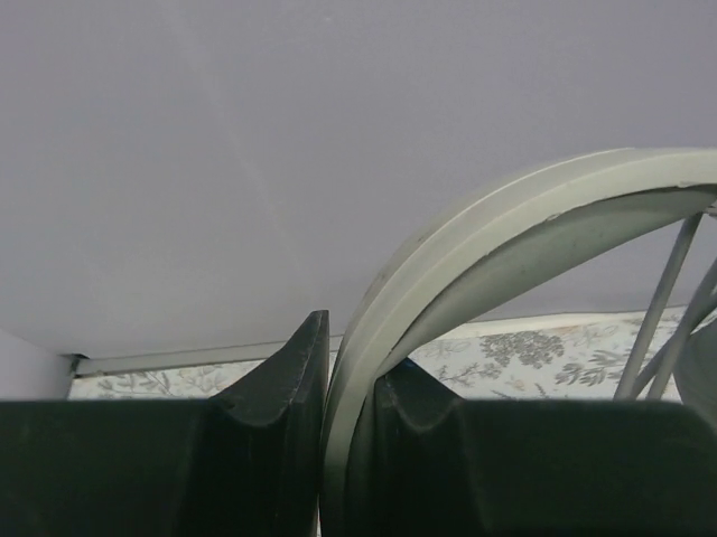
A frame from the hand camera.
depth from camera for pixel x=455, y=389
About 45.2 cm.
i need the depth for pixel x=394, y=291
About 9.7 cm.
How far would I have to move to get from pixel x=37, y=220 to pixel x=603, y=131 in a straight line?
About 44.1 cm.
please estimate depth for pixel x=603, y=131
About 29.6 cm.
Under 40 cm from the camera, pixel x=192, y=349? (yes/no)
No.
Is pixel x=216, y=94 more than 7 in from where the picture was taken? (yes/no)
Yes.
